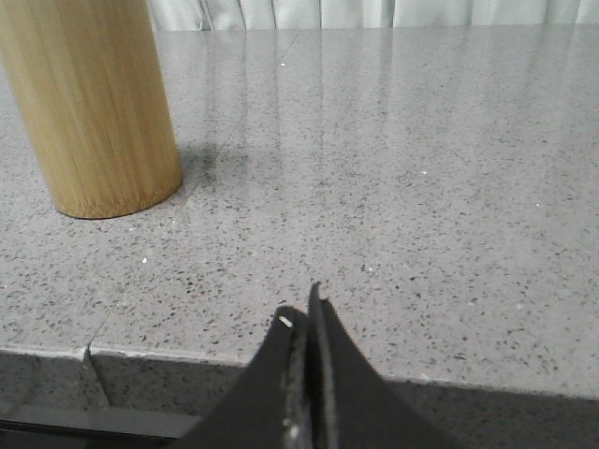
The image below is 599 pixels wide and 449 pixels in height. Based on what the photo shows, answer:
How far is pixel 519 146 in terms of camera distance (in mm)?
332

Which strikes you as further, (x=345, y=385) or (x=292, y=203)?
(x=292, y=203)

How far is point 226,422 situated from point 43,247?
0.737 feet

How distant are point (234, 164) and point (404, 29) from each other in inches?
18.60

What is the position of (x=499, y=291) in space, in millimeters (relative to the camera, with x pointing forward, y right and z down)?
(207, 91, 35)

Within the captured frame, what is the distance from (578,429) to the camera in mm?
169

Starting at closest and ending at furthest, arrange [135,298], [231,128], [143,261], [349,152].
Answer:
[135,298]
[143,261]
[349,152]
[231,128]

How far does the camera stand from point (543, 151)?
0.324 m

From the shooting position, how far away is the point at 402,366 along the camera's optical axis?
6.93 inches

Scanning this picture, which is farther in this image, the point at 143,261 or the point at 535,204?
the point at 535,204

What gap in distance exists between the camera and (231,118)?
408 mm

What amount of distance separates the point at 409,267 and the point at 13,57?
0.220 meters

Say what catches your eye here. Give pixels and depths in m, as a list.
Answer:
- bamboo cylinder (94, 108): 0.240 m

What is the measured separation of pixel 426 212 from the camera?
0.866ft

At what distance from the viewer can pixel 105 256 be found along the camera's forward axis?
0.243 metres

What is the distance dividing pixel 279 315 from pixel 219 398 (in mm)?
104

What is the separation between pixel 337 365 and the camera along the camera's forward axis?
0.084m

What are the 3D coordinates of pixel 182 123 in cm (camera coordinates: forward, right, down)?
(40.2, -9.9, -7.9)
